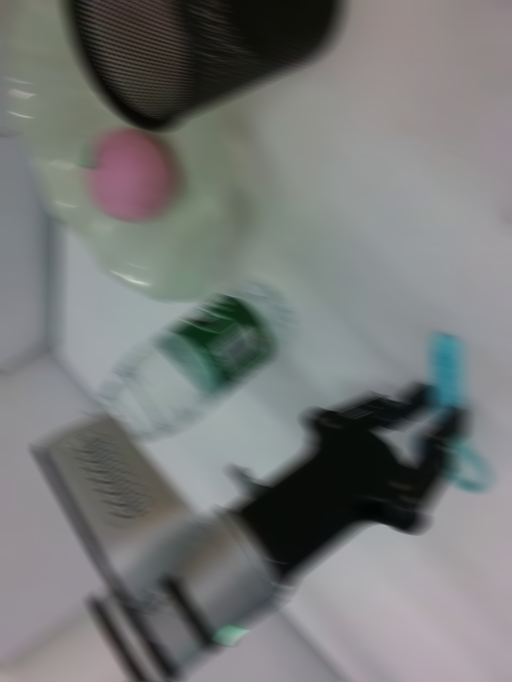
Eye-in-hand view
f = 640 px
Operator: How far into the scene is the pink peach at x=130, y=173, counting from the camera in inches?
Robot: 17.5
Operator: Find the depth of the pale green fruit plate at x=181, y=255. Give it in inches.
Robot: 19.3
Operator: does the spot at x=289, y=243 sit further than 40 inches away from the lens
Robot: nope
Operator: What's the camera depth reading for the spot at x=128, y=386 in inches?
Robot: 16.3
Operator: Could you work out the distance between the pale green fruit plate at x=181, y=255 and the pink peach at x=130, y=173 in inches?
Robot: 2.9
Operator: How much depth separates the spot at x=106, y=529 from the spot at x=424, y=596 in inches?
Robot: 10.9
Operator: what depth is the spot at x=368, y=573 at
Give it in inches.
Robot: 23.8
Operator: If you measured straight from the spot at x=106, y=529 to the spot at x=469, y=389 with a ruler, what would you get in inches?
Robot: 9.0
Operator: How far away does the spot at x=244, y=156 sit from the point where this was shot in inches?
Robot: 16.6
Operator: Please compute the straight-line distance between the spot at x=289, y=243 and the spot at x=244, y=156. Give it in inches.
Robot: 2.5
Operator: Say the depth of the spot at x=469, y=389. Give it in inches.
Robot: 15.4
